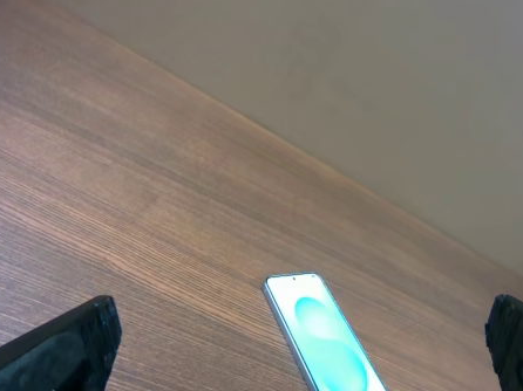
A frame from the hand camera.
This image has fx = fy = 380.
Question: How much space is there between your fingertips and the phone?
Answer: 24.9 cm.

